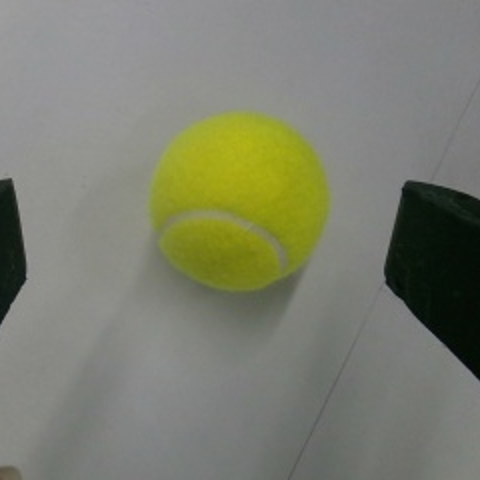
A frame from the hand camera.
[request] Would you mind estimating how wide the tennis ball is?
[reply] 2.4 inches
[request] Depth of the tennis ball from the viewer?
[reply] 5.3 inches
